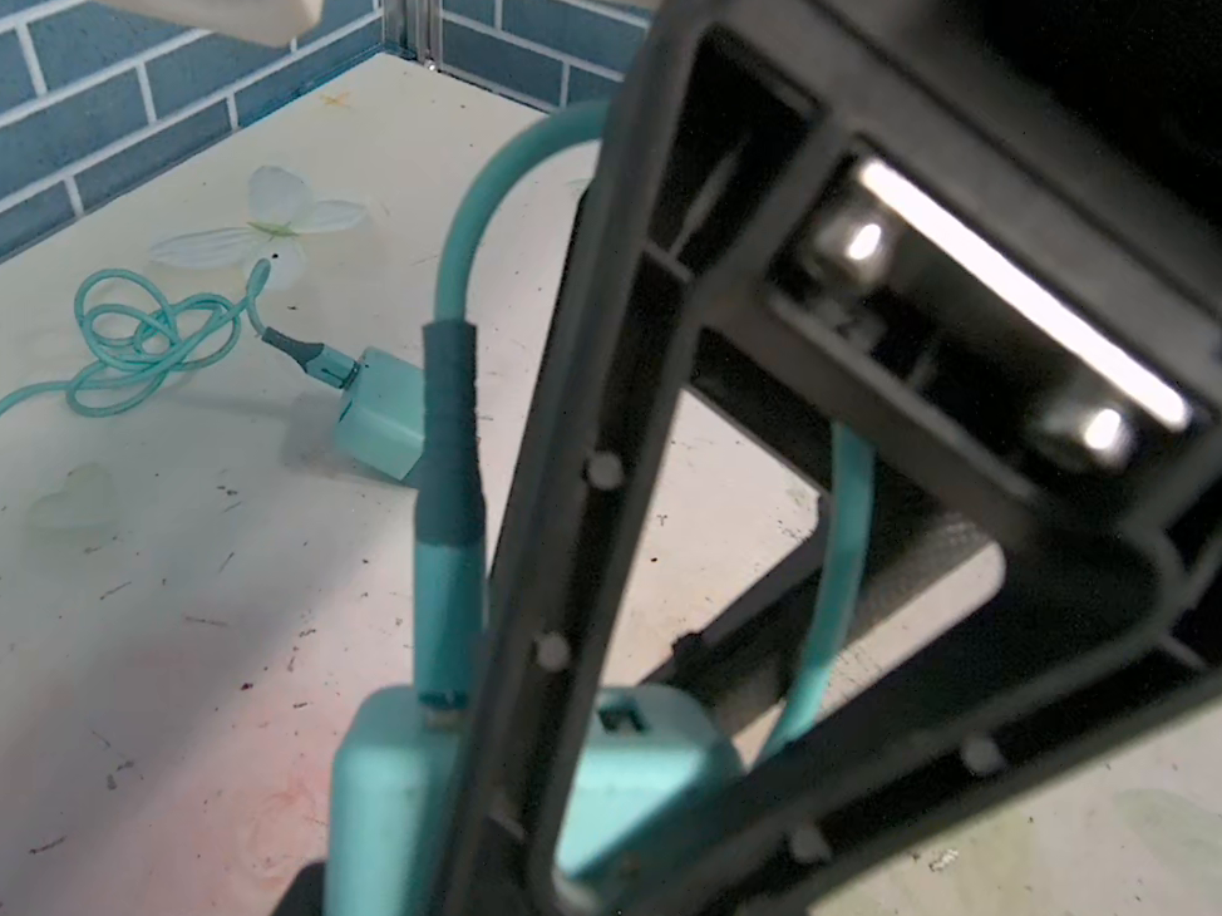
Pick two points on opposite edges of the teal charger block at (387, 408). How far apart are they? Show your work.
Real size ≈ 4.2 cm
Opposite edges: (364, 463), (408, 363)
Size in pixels = √((408 - 364)² + (463 - 363)²) = 109 px
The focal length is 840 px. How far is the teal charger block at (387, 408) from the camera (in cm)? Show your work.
Distance from the camera = focal length · real size / size in pixels = 840 · 4.2 / 109 = 32.4 cm
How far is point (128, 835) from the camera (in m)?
0.262
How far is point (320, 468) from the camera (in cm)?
36.4
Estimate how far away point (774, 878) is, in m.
0.070
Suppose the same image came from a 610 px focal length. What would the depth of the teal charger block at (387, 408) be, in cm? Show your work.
Distance from the camera = focal length · real size / size in pixels = 610 · 4.2 / 109 = 23.5 cm
